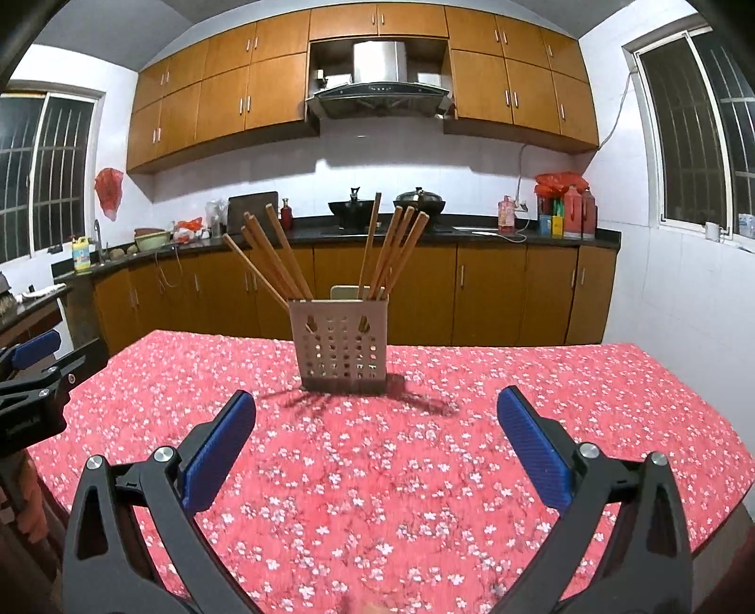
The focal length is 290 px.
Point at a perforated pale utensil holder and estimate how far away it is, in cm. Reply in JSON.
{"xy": [342, 333], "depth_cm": 38.2}
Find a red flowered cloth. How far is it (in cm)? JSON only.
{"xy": [402, 502], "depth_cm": 23.1}
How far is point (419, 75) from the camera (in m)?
1.634
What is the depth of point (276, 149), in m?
1.843
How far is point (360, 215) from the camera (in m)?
1.634
